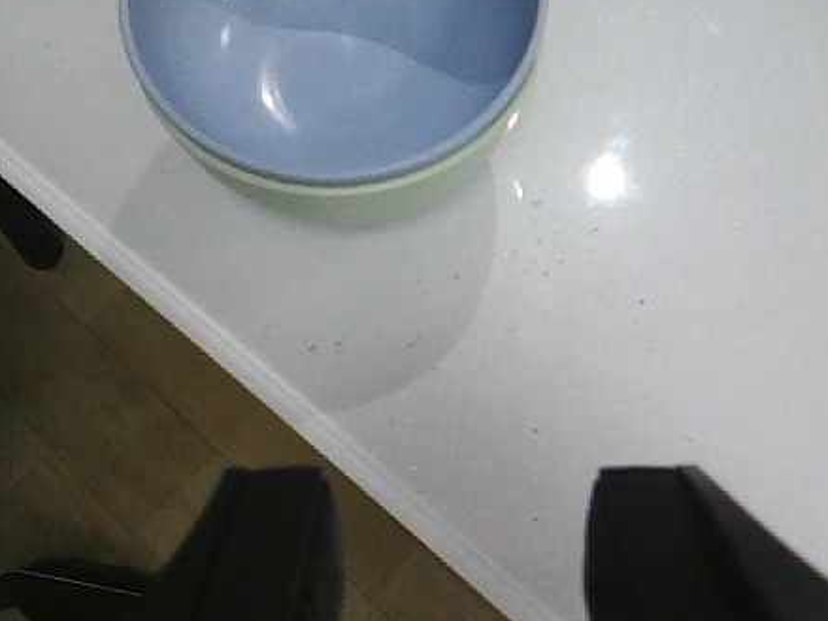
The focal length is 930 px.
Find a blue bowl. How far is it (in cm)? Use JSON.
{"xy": [331, 16], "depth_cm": 36.4}
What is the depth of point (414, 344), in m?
0.325
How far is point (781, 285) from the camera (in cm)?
33.5
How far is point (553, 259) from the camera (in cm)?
34.0
